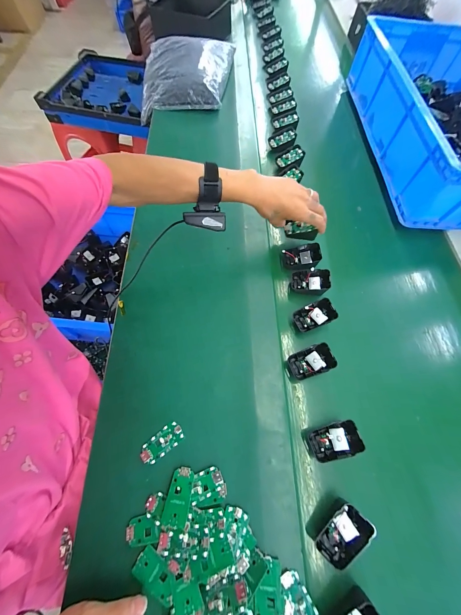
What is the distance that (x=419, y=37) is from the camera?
71.4cm

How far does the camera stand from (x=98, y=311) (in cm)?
66.3

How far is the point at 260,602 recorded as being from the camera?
280 millimetres

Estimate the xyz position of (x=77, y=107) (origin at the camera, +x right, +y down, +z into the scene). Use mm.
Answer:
(-640, -838, 1014)

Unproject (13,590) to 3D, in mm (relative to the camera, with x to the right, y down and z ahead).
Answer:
(-267, 348, 298)

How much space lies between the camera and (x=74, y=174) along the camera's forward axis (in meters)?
0.28

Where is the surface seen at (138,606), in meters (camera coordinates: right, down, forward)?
(-0.101, 0.329, 0.266)

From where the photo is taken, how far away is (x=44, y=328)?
0.33m

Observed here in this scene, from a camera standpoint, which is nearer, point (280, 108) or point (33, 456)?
point (33, 456)

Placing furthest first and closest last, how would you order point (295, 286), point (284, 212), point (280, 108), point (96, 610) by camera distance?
point (280, 108) → point (295, 286) → point (284, 212) → point (96, 610)

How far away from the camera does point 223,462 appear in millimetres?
350

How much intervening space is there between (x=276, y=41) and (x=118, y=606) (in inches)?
56.35

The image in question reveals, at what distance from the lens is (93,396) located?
44.1 cm

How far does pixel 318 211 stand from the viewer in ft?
1.41

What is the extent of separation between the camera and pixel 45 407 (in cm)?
32.2

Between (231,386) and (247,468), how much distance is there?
0.380 ft

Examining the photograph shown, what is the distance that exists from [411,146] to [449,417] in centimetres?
56.6

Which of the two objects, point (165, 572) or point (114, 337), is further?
point (114, 337)

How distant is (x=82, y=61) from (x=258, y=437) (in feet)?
5.75

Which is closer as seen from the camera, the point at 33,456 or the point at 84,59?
the point at 33,456

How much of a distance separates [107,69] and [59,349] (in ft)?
5.03

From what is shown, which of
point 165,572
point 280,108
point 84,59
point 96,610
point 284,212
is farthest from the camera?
point 84,59

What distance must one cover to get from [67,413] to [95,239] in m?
0.57
